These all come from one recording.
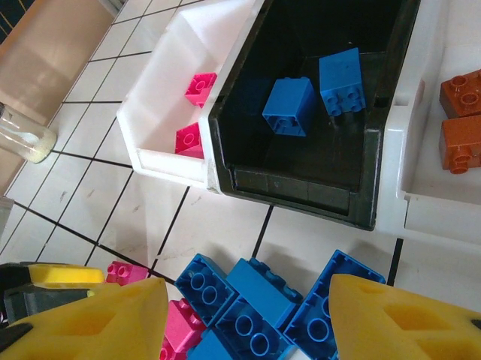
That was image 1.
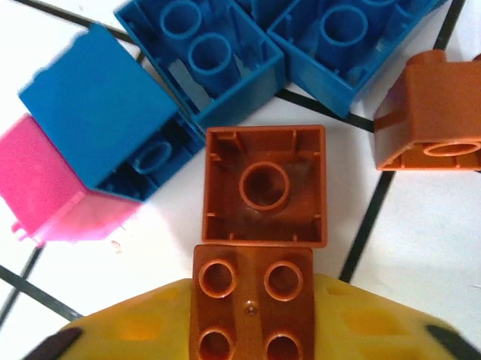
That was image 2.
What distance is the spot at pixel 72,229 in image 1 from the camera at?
37.6 cm.
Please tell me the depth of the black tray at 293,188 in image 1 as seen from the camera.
20.6 cm.
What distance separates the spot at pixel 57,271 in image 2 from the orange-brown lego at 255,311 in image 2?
7.7 cm.
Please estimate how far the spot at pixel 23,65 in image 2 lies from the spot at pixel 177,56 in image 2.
7.4 cm.
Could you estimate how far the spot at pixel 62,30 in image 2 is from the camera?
13.0 cm.
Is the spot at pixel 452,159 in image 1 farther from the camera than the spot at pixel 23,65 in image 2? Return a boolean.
True
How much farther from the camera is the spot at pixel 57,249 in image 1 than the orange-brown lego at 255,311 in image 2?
29.8 cm.
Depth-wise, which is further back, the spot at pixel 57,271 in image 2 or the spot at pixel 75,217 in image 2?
The spot at pixel 57,271 in image 2.
